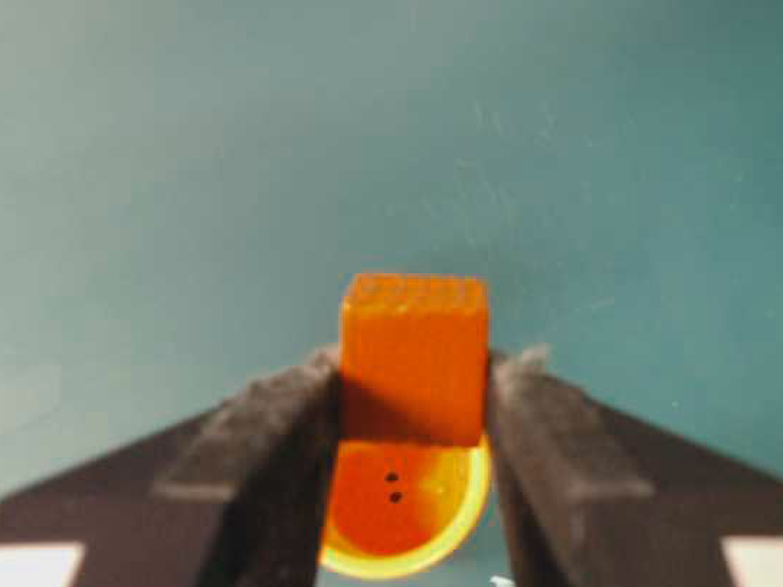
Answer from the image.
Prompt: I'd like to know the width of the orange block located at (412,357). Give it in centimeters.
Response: 2.1

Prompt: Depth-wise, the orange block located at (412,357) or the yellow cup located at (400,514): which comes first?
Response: orange block

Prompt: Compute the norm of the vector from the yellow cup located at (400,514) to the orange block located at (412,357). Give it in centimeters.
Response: 12.7

